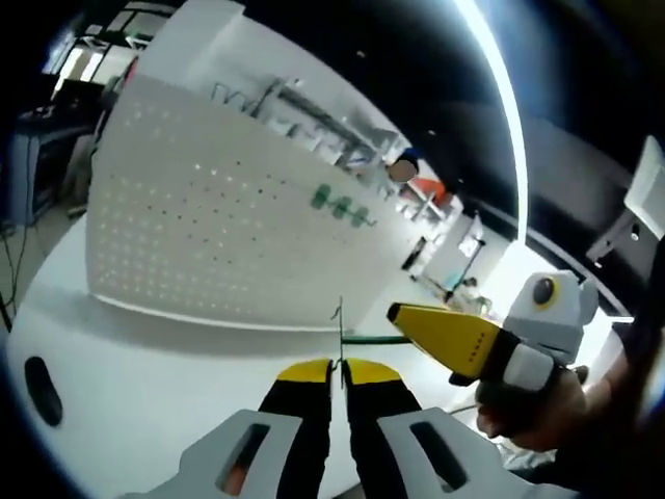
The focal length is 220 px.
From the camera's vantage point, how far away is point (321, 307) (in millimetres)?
525

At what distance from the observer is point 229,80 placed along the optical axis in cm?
172.1

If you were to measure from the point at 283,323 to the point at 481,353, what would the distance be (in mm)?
470

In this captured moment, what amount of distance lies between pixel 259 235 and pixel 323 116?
246.4 cm

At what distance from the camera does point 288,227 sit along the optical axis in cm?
36.5

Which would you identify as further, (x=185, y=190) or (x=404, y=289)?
(x=404, y=289)

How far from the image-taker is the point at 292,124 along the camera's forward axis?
1891 millimetres

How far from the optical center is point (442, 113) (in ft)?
7.373

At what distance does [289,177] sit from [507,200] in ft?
14.760

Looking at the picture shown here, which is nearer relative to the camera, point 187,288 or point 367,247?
point 187,288

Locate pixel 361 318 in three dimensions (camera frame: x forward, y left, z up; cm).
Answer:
(66.2, -7.8, -20.1)

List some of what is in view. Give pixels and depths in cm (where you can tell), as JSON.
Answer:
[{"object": "white table", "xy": [125, 364]}, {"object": "white pegboard", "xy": [208, 218], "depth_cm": 28.3}, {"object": "thin green rod", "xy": [374, 338]}, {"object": "thin metal wire hook", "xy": [340, 333]}]

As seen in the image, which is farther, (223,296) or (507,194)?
(507,194)

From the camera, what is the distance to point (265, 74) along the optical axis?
1.885 meters

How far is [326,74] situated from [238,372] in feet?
10.461

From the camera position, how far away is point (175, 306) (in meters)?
0.317

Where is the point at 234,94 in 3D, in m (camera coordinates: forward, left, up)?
(1.855, 1.171, 1.839)

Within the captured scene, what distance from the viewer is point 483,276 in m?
4.356
